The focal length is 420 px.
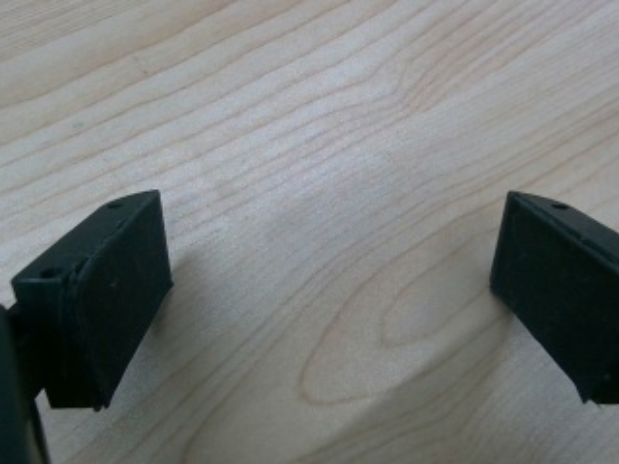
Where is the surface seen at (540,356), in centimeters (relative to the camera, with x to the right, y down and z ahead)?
(5.2, 2.8, 9.4)

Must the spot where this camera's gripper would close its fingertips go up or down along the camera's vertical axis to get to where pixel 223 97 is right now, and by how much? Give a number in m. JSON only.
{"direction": "up", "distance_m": 0.035}

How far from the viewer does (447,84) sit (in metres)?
0.13

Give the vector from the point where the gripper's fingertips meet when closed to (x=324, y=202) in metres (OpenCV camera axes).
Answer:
(-0.001, -0.003, 0.001)

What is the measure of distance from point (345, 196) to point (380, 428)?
0.181ft

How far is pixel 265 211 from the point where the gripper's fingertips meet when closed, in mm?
15

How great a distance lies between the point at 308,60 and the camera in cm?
12.8

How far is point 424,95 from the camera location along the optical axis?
124 millimetres

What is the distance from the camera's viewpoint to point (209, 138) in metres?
0.12

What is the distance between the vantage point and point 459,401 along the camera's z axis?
9.0 centimetres

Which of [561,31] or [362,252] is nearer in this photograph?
[362,252]

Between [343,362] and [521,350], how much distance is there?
4.0 cm

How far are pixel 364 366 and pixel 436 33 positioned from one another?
10.7cm

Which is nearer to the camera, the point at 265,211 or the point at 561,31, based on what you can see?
the point at 265,211

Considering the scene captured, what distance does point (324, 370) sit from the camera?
0.09 m

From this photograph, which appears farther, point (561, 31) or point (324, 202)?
point (561, 31)

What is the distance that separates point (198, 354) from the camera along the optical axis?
0.09 metres

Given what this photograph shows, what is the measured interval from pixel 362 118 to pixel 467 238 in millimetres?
44

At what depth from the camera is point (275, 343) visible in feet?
0.31

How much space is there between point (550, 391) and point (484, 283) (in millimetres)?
27

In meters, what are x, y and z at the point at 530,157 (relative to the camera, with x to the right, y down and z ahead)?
(0.062, -0.021, 0.116)

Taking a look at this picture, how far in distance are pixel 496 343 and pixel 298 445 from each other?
0.161 feet

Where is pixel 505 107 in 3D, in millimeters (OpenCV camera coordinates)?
(58, -37, 123)

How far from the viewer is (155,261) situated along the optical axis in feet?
0.27

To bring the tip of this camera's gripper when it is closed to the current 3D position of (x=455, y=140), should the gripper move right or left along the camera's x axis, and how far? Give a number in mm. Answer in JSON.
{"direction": "right", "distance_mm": 37}
